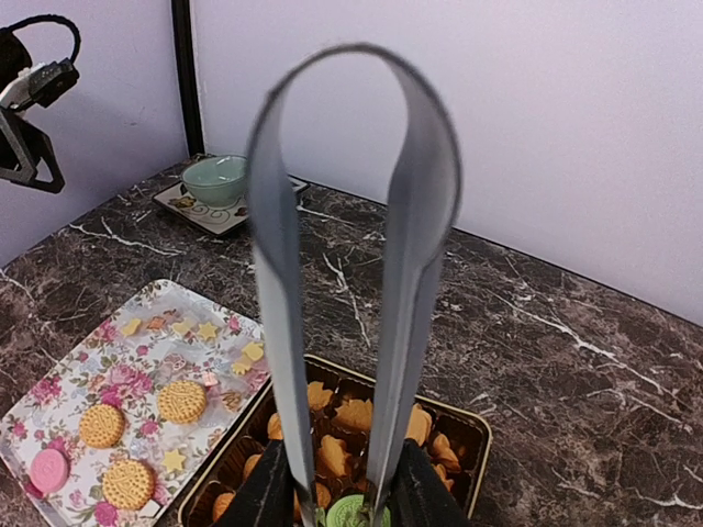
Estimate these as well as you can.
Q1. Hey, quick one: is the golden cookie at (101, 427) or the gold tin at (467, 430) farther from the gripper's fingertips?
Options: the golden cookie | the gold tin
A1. the golden cookie

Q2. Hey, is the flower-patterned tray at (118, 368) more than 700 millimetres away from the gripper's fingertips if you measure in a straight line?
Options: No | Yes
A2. No

